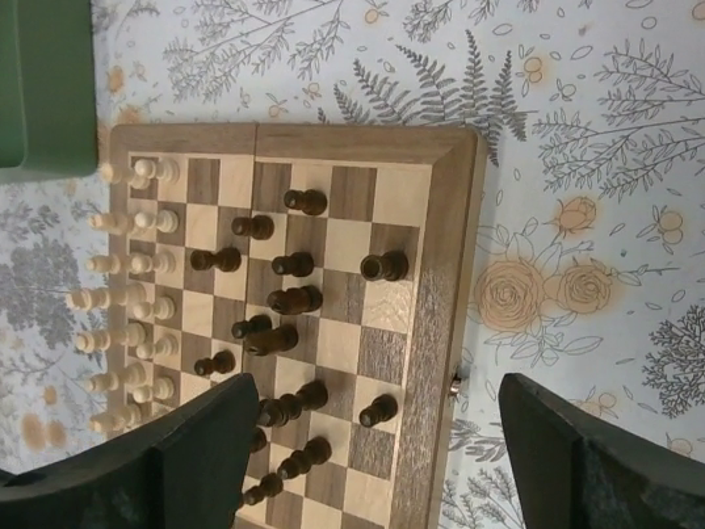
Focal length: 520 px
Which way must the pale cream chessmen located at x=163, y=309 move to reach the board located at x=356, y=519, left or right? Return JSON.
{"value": "right"}

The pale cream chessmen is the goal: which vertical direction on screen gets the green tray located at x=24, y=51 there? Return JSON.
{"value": "down"}

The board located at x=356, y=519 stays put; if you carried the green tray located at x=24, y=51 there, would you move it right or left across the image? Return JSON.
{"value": "right"}

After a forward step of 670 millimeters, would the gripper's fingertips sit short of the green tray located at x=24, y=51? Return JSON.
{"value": false}

